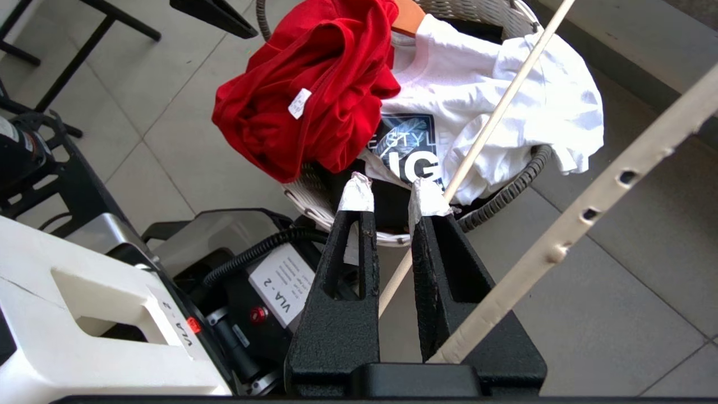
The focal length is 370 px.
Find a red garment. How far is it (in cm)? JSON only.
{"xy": [325, 55], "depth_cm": 40.1}
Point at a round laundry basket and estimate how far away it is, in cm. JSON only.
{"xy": [310, 195], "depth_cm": 50.6}
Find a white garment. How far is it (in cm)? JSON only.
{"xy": [455, 69], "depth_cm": 42.3}
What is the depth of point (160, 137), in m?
1.033
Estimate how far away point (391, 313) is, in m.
0.747
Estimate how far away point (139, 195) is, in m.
1.046
